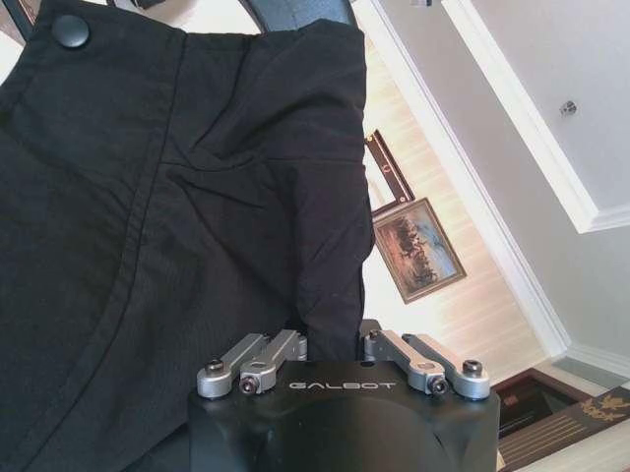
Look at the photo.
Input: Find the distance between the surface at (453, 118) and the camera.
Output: Maybe 3.48 m.
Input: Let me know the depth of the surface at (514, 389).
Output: Depth: 3.26 m.
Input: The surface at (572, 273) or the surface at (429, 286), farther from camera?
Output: That would be the surface at (429, 286).
